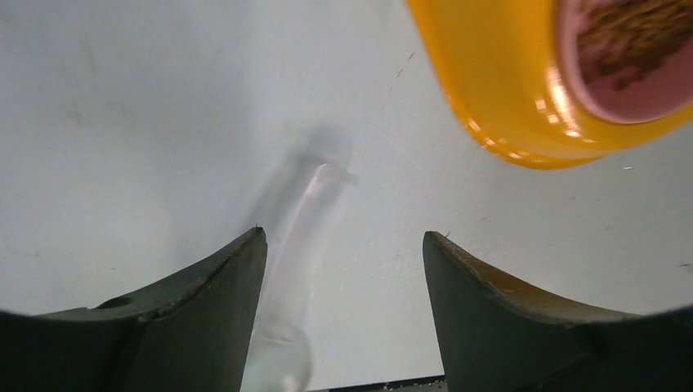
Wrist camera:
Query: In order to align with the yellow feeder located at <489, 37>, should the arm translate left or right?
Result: right
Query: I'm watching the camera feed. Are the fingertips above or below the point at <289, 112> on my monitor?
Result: below
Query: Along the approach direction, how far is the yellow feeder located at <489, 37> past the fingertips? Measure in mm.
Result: 86 millimetres
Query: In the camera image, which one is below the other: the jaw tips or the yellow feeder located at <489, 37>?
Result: the jaw tips
